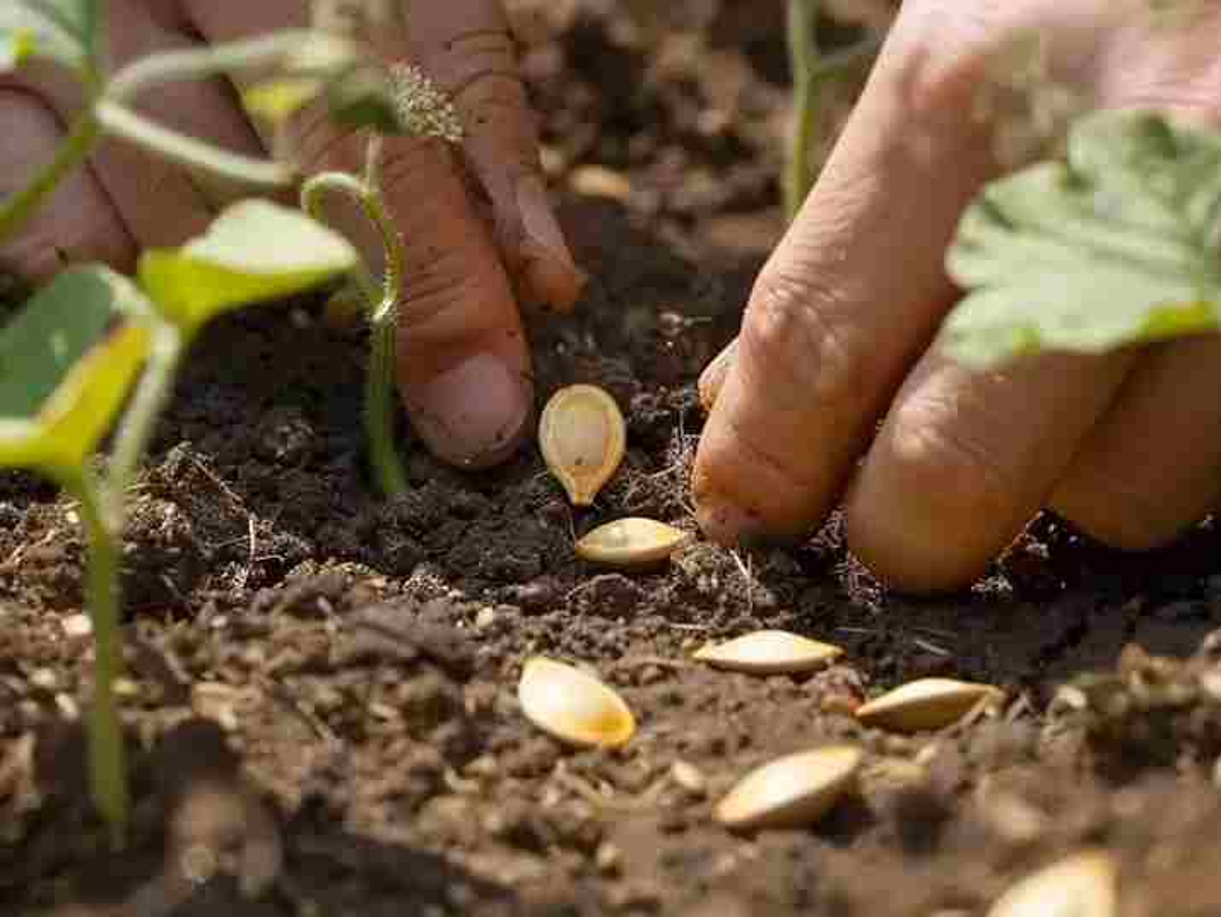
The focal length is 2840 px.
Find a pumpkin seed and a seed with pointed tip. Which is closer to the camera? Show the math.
Pumpkin seed: pixel (790, 789), depth ≈ 31.0 cm
Seed with pointed tip: pixel (768, 654), depth ≈ 34.8 cm
Comparison: 31.0 < 34.8
Closer: pumpkin seed
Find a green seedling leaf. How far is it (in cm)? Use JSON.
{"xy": [243, 262], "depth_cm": 27.2}
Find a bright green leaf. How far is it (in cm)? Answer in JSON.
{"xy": [1112, 252], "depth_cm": 27.7}
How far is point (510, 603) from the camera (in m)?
0.363
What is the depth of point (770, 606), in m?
0.363
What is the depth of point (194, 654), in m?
0.324
